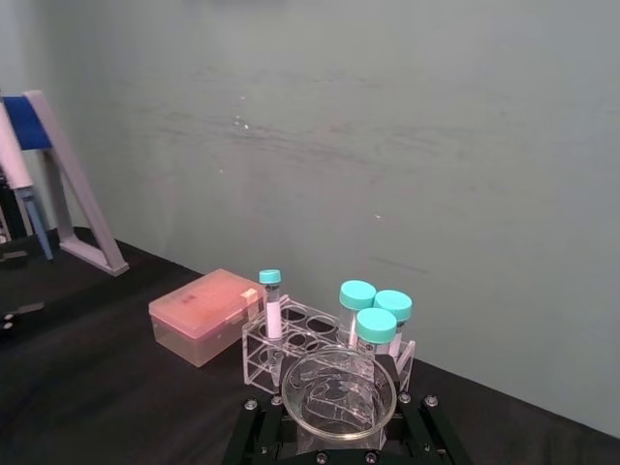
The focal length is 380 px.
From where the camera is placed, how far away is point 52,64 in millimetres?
1132

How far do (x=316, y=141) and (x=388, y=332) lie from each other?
1.667 feet

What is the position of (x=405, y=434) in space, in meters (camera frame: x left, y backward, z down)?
(-0.032, -0.127, 0.068)

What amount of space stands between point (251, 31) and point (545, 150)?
0.563 metres

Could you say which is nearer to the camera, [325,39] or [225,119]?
[325,39]

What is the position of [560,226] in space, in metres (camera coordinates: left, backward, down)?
(-0.377, -0.567, -0.011)

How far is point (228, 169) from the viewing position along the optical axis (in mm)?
888

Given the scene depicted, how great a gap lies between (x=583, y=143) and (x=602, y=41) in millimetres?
127

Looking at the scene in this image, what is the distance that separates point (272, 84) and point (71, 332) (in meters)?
0.550

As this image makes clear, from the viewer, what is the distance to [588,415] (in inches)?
25.04

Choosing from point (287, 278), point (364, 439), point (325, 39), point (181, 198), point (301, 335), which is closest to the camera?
point (364, 439)

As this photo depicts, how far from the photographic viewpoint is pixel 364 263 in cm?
77.3

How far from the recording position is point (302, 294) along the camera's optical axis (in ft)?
2.928

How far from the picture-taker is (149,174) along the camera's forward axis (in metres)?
1.056

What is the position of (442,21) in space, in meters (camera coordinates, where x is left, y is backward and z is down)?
(-0.197, -0.562, -0.314)

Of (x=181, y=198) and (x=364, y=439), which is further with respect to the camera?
(x=181, y=198)

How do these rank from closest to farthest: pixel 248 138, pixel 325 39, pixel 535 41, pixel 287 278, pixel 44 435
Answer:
pixel 44 435 → pixel 535 41 → pixel 325 39 → pixel 248 138 → pixel 287 278

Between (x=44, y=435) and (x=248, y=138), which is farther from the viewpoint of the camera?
(x=248, y=138)

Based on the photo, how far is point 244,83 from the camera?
785 millimetres

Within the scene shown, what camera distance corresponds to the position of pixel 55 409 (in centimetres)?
36.8

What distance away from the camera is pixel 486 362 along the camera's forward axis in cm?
70.2

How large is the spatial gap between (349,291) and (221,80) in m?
0.638

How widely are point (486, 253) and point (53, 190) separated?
730mm
